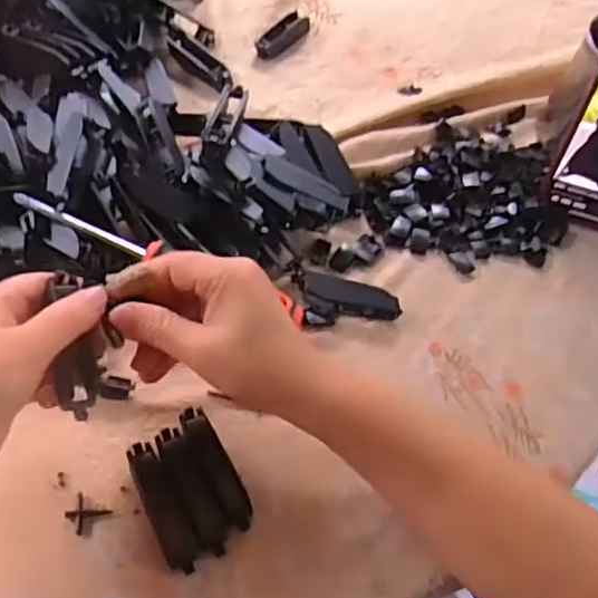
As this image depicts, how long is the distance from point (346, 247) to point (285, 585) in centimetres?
23.6

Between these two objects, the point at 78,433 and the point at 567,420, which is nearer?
the point at 78,433

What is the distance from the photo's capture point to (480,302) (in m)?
0.46

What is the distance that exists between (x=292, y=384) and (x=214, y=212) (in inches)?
6.97

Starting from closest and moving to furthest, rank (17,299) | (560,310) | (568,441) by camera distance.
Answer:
(17,299) < (568,441) < (560,310)

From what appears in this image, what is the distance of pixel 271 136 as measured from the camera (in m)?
0.47

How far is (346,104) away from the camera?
0.54 m

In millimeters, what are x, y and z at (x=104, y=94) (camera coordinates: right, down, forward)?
(-155, -160, 498)

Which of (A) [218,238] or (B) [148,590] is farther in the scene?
(A) [218,238]

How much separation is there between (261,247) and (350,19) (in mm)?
286

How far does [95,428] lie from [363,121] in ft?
1.05

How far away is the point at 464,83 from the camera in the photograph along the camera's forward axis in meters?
0.55

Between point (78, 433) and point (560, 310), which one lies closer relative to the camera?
point (78, 433)

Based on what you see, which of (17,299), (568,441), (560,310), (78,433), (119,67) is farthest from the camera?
(119,67)

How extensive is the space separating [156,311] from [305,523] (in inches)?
5.81

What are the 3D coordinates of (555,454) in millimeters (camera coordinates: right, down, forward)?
(156, 97, 401)

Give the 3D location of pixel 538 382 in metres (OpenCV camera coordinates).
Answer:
(0.156, 0.056, 0.429)

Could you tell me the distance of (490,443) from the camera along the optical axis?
0.40m

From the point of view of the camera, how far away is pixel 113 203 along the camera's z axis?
444mm

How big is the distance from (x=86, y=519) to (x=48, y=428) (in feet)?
0.20

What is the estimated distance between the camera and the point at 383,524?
0.35m

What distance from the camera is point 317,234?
1.540ft

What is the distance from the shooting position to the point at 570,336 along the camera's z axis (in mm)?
451
